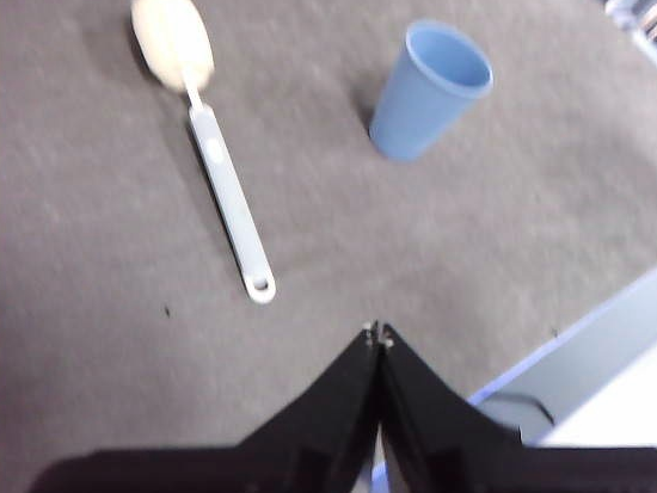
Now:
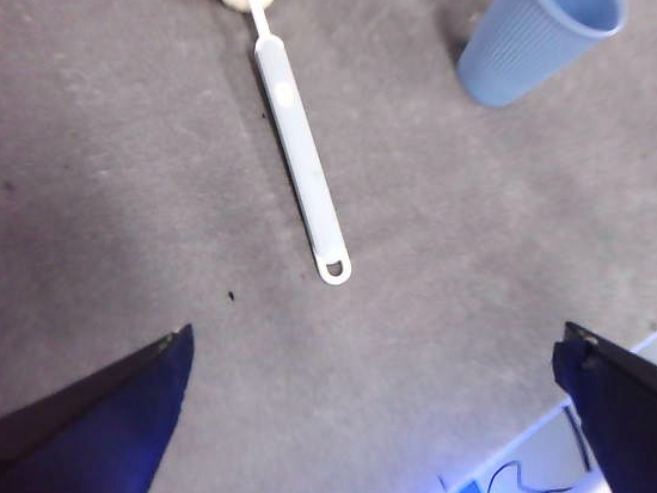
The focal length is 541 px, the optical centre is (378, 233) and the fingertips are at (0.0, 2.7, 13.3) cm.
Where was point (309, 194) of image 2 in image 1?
[237, 228]
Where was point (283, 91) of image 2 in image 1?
[214, 148]
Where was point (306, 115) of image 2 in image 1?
[234, 167]
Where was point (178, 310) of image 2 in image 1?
[120, 324]
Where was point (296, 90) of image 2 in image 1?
[225, 147]
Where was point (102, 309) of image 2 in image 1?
[52, 323]
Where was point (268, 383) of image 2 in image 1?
[200, 381]
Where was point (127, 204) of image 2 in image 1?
[75, 240]
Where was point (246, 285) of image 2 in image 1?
[181, 303]
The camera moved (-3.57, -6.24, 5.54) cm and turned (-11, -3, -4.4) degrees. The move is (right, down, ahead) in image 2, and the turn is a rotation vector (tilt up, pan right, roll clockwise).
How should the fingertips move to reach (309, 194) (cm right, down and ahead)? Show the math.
Same point in image 1: (237, 228)
Lens distortion: small
Corrected for the turn = (237, 228) rotated by (11, 3, 4.4) degrees = (269, 113)
Disparity in y = 113 - 194 = -81 px
Pixels from centre = 113 - 233 = -120 px
Depth = (focal length * move down - pixels from centre * move ahead) / disparity = (541 * (-6.24) - (-120) * 5.54) / (-81) = (-3375.84 - (-664.8)) / (-81) = -2711.04 / (-81) = 33.5 cm
Right of the camera = (x - centre x) * depth / focal length = (309 - 378) * 33.5 / 541 = -4.3 cm
Down from the camera = (y - centre y) * depth / focal length = (194 - 233) * 33.5 / 541 = -2.4 cm
From the fingertips = (right, down, depth) - fingertips = (-4.3, -2.4, 33.5) - (0.0, 2.7, 13.3) = (-4.3, -5.1, 20.2) cm
Between the fingers? no
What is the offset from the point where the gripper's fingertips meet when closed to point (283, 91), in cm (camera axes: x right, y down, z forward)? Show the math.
Same point in image 1: (214, 148)
Lens distortion: small
Corrected for the turn = (214, 148) rotated by (11, 3, 4.4) degrees = (248, 27)
Disparity in y = 27 - 91 = -64 px
Pixels from centre = 27 - 233 = -206 px
Depth = (focal length * move down - pixels from centre * move ahead) / disparity = (541 * (-6.24) - (-206) * 5.54) / (-64) = (-3375.84 - (-1141.24)) / (-64) = -2234.6 / (-64) = 34.9 cm
Right of the camera = (x - centre x) * depth / focal length = (283 - 378) * 34.9 / 541 = -6.1 cm
Down from the camera = (y - centre y) * depth / focal length = (91 - 233) * 34.9 / 541 = -9.2 cm
From the fingertips = (right, down, depth) - fingertips = (-6.1, -9.2, 34.9) - (0.0, 2.7, 13.3) = (-6.1, -11.9, 21.6) cm
Between the fingers? no
